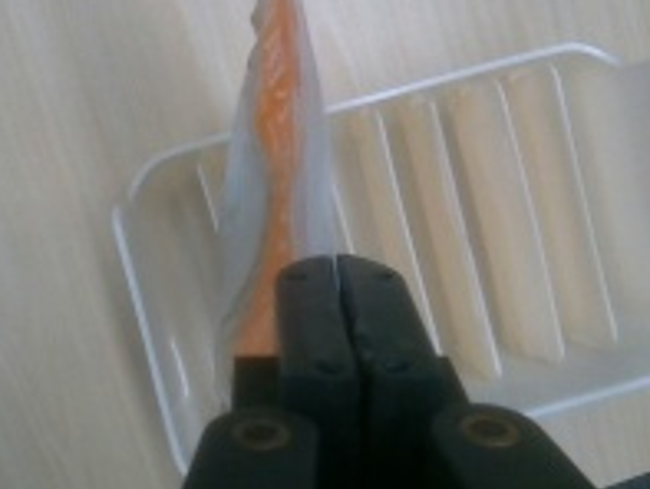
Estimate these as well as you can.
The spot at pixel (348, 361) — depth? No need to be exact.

9 centimetres

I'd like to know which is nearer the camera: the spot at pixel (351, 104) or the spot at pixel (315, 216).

The spot at pixel (315, 216)

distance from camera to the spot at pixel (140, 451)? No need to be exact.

35 centimetres

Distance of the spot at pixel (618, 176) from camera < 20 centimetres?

No

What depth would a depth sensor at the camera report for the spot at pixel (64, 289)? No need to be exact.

34 centimetres

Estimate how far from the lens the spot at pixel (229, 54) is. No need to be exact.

35 centimetres

